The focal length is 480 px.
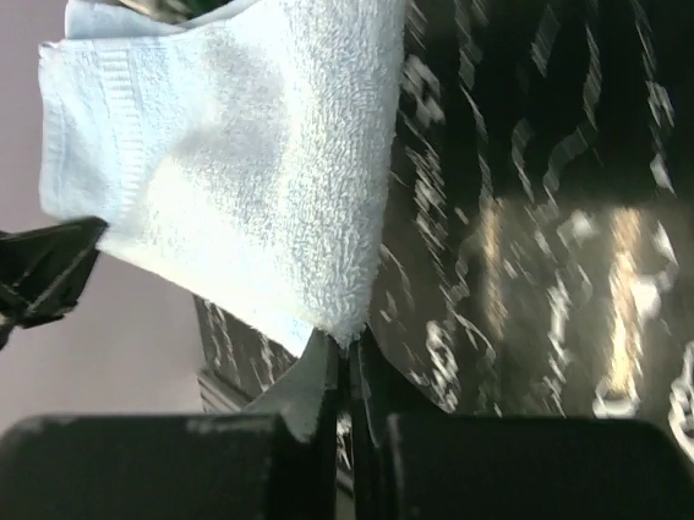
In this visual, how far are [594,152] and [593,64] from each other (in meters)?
0.04

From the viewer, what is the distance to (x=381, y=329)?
422 mm

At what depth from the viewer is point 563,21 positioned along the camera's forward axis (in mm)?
246

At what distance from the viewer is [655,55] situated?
21.8cm

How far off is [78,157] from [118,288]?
463 millimetres

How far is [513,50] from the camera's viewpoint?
270mm

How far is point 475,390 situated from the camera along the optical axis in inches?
13.81

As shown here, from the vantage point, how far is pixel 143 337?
0.80 metres

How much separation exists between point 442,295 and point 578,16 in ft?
0.64

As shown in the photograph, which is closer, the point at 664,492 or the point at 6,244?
the point at 664,492

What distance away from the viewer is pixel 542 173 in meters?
0.27

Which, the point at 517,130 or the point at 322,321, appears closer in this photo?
the point at 322,321

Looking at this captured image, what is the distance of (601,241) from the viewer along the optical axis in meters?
0.26

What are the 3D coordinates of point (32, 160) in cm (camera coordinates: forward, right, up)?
(66.9, -44.0, 13.9)

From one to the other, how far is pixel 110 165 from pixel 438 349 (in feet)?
0.91

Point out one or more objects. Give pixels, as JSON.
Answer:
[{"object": "blue towel", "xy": [249, 152]}]

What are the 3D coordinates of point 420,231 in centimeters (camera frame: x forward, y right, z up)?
(35.9, 5.5, 2.1)

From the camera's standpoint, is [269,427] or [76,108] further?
[76,108]
